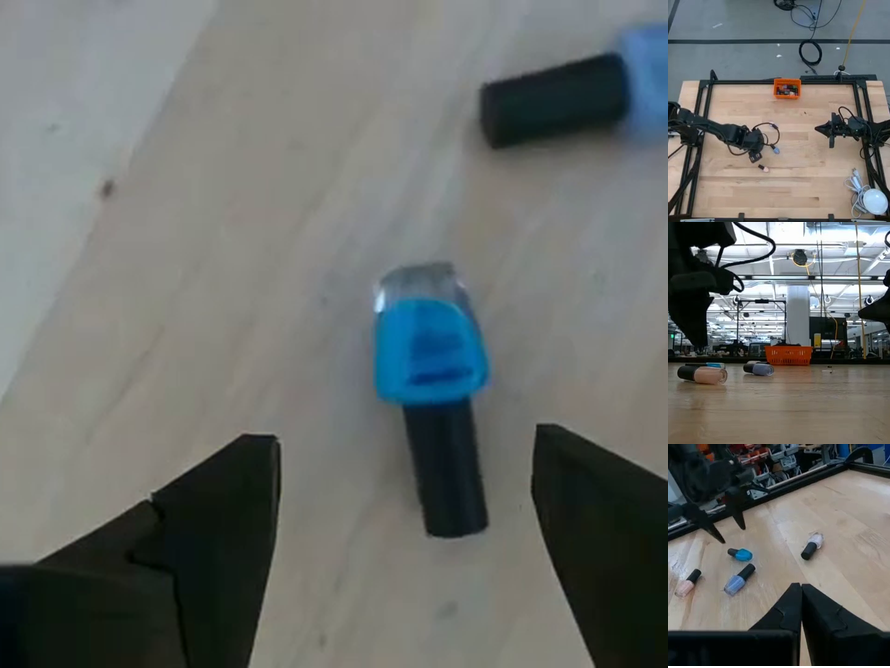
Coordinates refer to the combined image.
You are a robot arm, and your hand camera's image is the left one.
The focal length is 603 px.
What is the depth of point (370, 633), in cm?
15.6
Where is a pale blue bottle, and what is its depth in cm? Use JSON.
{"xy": [622, 91], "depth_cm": 13.8}
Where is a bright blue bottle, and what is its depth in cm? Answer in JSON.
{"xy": [431, 377], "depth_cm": 13.8}
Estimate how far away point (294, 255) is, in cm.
15.5
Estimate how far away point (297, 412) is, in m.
0.156
